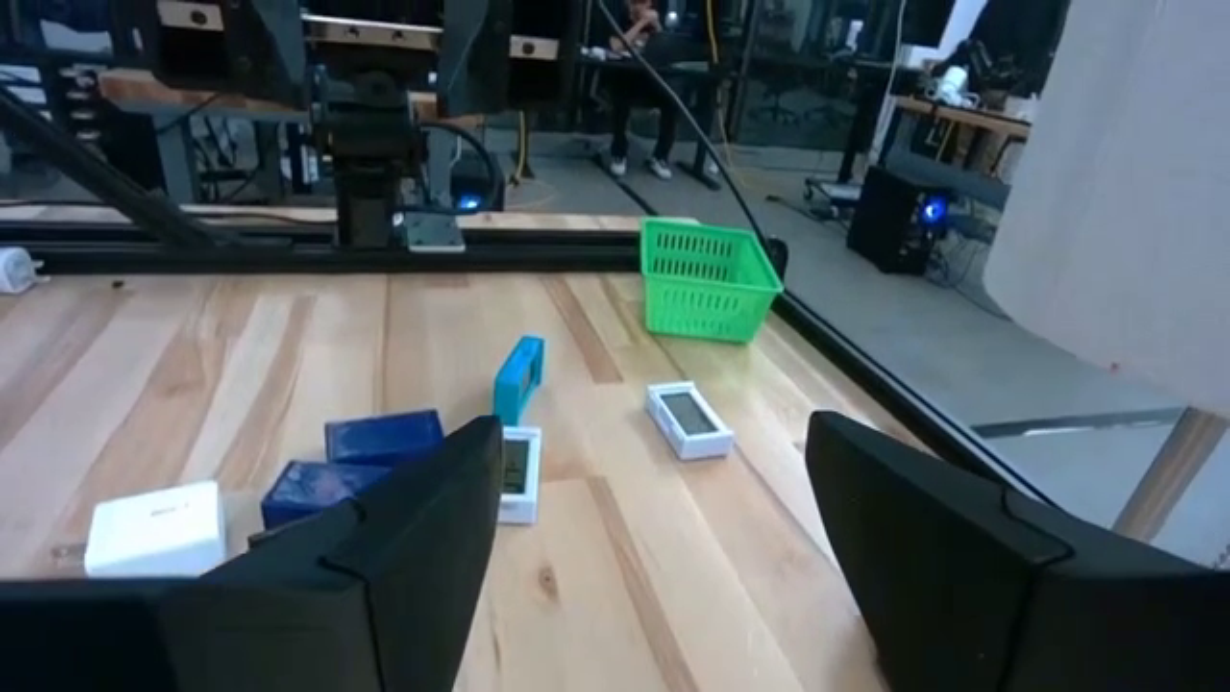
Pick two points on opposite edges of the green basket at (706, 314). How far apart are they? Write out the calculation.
Real size: about 11.0 cm
Edges: (642, 274), (780, 289)
Apparent size = sqrt((780 - 642)^2 + (289 - 274)^2) = 139 px
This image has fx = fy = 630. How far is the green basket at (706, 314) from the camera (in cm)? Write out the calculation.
Distance = focal length * real size / apparent size = 630 * 11.0 / 139 = 49.9 cm
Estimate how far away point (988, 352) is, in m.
2.603
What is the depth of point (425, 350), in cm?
46.1
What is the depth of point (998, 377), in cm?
241.8
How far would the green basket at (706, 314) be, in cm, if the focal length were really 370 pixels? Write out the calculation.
Distance = focal length * real size / apparent size = 370 * 11.0 / 139 = 29.3 cm
